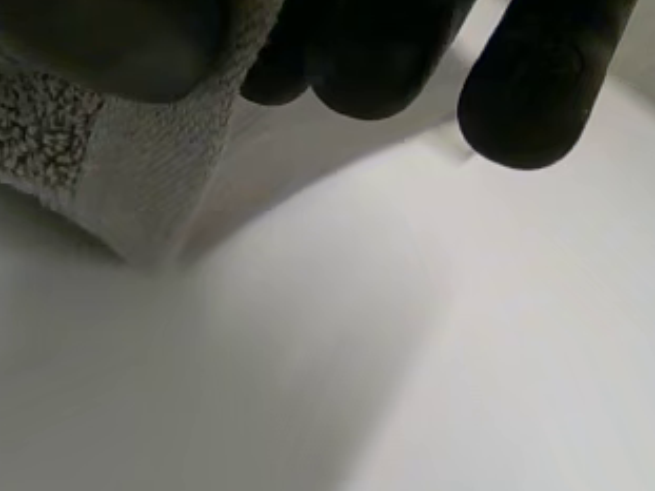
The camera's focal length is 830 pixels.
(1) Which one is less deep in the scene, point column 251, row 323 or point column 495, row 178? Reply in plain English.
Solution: Point column 251, row 323 and point column 495, row 178 differ in depth, and the closer of them is point column 251, row 323.
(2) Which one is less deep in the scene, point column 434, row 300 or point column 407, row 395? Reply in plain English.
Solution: Point column 434, row 300 and point column 407, row 395 differ in depth, and the closer of them is point column 407, row 395.
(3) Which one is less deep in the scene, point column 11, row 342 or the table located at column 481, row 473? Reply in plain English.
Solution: Point column 11, row 342 and the table located at column 481, row 473 differ in depth, and the closer of them is point column 11, row 342.
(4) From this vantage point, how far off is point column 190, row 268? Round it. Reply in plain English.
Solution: In this image, the depth of point column 190, row 268 is roughly 21 centimetres.
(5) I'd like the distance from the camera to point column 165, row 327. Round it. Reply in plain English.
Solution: Relative to the camera, point column 165, row 327 sits at a depth of 19 centimetres.
